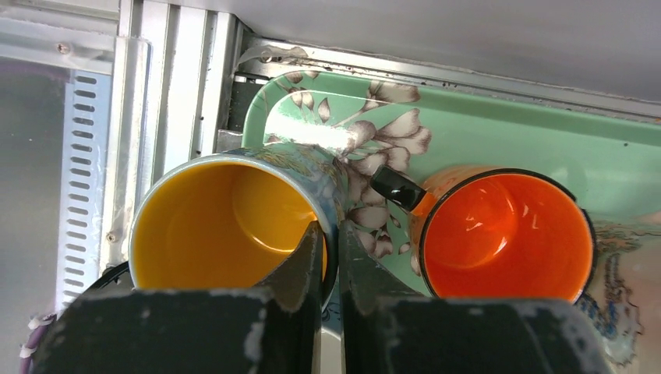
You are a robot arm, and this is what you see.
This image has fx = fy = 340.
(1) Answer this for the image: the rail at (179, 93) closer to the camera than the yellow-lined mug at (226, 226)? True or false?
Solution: false
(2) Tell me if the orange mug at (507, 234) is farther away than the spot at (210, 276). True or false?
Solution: true
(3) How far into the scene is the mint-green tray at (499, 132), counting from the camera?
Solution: The depth is 24.6 centimeters.
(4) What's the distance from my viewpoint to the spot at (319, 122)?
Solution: About 25.6 centimeters from the camera.
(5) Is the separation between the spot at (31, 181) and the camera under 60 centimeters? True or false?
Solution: true
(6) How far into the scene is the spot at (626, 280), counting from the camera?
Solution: Estimated at 15.6 centimeters.
